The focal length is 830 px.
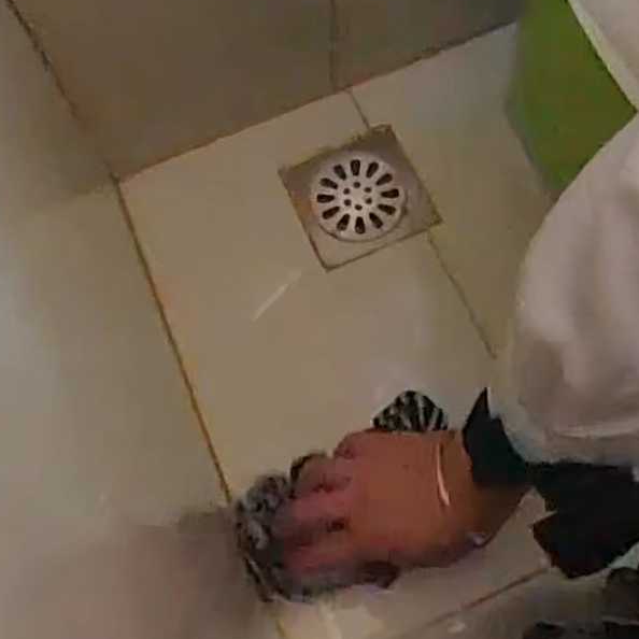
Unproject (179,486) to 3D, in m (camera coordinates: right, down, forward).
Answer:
(-0.119, 0.139, 0.732)

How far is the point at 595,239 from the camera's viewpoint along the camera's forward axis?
0.902 ft

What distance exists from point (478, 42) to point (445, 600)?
1.398 feet

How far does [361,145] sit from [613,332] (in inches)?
16.03

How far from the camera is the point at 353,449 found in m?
0.552

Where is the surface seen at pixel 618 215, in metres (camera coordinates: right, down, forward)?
(0.095, -0.033, 0.263)

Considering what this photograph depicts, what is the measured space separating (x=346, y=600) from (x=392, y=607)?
0.030 meters

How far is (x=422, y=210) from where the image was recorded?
0.644 m

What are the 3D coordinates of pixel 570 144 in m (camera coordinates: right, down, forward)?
(0.185, -0.128, 0.601)

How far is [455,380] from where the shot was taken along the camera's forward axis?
0.822 m

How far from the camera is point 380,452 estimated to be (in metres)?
0.543

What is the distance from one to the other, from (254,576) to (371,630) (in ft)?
0.291

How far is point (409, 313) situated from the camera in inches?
31.75

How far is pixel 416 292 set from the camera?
2.624 ft

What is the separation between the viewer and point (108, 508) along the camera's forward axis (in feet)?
2.299

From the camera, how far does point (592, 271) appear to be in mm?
284

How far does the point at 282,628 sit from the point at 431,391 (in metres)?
0.311

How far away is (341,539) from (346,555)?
1.1cm
